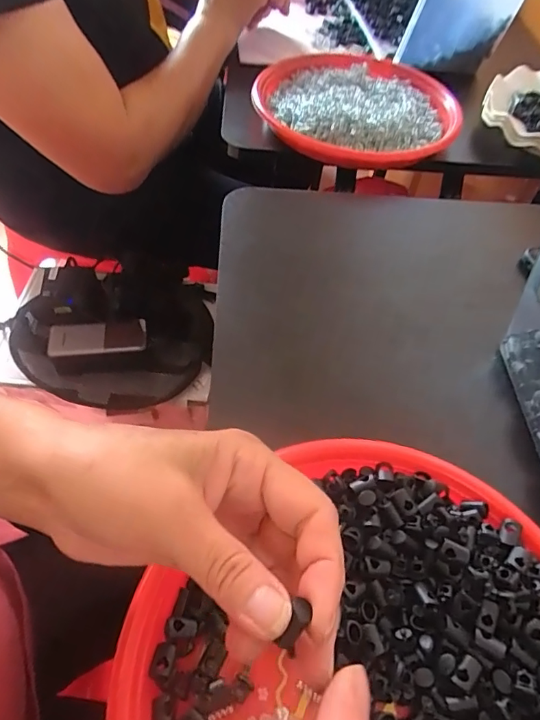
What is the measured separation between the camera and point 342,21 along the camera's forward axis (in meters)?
0.781

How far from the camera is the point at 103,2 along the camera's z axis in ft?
1.811

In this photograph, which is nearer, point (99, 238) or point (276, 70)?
point (276, 70)

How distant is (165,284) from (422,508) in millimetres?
592

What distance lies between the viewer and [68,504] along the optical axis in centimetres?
18.3

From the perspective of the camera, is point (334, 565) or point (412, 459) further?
point (412, 459)

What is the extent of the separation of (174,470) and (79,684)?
38.2cm

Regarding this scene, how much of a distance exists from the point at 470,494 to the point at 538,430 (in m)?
0.082

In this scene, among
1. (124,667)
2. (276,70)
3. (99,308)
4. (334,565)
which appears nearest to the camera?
(334,565)

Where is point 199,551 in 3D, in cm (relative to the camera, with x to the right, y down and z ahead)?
(-2.4, 6.7, 17.0)

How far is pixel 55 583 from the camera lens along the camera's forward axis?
484 mm

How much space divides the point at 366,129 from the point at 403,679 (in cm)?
49.7

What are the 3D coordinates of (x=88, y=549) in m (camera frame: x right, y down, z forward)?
(-0.073, 0.076, 0.196)

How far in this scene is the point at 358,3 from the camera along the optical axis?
0.799 meters

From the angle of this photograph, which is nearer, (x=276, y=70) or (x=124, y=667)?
(x=124, y=667)

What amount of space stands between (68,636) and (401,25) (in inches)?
37.34

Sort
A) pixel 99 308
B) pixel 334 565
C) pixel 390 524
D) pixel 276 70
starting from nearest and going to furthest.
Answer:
pixel 334 565 → pixel 390 524 → pixel 276 70 → pixel 99 308

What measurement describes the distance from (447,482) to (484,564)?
4.9cm

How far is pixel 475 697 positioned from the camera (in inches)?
8.96

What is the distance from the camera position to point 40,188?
0.703 metres

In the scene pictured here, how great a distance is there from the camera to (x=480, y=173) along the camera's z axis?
1.900 feet

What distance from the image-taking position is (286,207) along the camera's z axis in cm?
48.0

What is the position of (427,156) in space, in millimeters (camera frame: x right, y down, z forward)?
(173, -223, 533)
